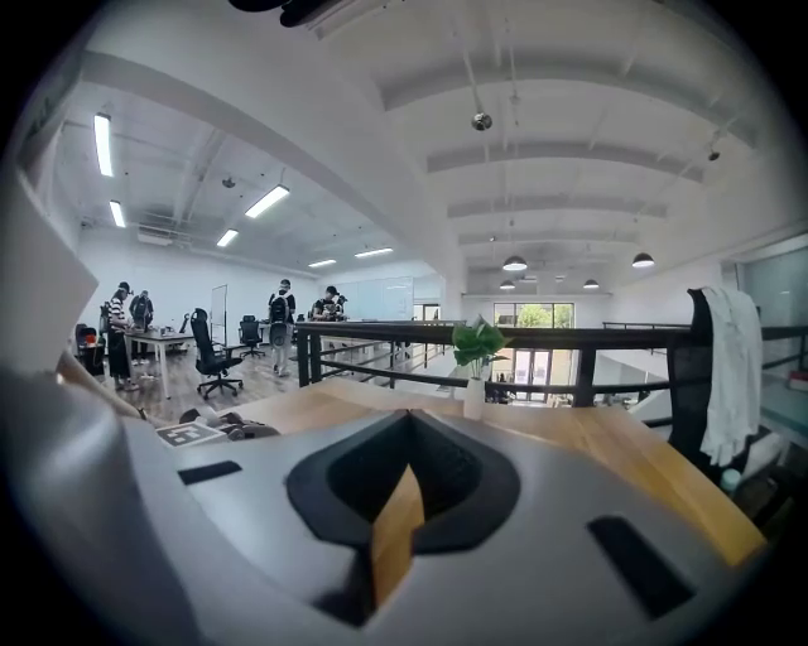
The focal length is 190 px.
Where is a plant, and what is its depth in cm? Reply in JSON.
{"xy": [477, 342], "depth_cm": 43.5}
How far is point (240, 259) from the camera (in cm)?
461.0
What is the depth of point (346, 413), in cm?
53.1
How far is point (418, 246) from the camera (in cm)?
296.1
